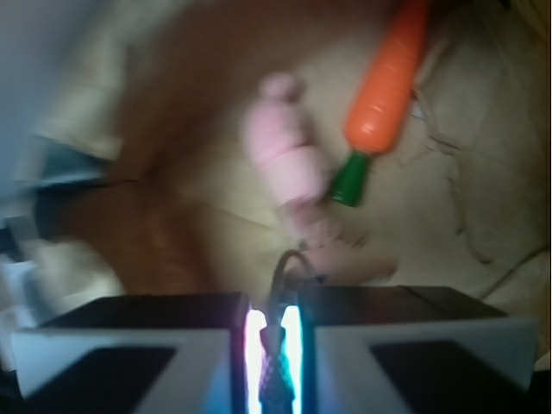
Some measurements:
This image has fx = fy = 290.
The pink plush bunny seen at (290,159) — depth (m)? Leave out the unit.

0.167

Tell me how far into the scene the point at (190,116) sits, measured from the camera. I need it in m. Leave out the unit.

0.186

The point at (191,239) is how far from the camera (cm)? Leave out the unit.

21.2

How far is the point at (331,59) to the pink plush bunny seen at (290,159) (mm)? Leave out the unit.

67

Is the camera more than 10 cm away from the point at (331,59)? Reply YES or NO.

YES

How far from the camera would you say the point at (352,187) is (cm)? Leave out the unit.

16.3

